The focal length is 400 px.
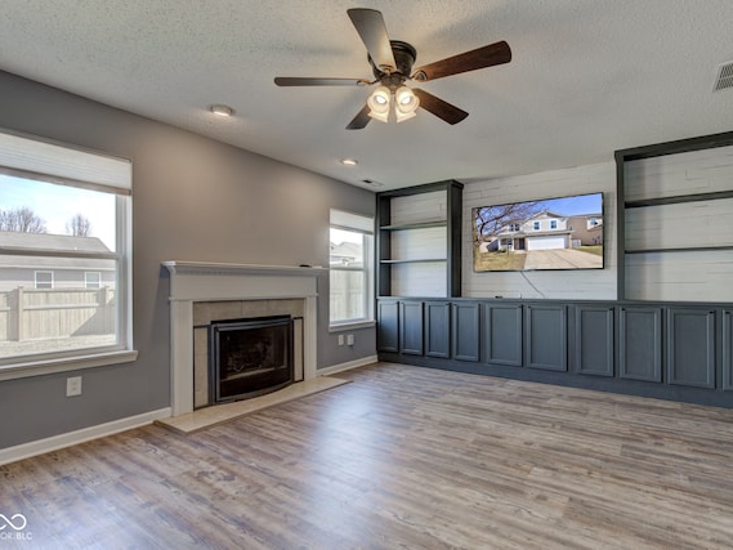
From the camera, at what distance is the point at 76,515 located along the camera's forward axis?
2.07 m

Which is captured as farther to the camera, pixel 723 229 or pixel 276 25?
pixel 723 229

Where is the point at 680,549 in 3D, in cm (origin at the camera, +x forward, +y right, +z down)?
(168, 135, 118)

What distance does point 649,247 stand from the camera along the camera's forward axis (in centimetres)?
412

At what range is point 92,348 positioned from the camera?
3141mm

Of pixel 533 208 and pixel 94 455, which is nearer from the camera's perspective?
pixel 94 455

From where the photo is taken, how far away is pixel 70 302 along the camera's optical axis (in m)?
3.07

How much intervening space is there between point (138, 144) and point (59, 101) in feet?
1.78

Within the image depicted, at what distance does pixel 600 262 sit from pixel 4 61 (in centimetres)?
531

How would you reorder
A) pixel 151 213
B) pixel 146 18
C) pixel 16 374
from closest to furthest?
pixel 146 18 → pixel 16 374 → pixel 151 213

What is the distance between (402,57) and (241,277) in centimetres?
256

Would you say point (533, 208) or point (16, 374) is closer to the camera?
point (16, 374)

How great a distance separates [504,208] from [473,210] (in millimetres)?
429

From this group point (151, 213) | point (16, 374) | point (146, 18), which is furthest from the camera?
point (151, 213)

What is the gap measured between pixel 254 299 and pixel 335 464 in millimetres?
2052

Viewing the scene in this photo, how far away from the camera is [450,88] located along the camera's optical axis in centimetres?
280

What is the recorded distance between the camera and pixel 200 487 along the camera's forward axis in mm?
2315

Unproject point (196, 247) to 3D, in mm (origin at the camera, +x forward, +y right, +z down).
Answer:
(3749, -1534, -246)

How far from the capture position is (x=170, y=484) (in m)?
2.35

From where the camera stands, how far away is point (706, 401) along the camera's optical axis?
365 centimetres

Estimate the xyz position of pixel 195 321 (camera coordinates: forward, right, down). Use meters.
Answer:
(3.67, -1.51, 0.41)

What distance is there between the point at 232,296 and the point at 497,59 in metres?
3.03

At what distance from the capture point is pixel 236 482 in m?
2.36
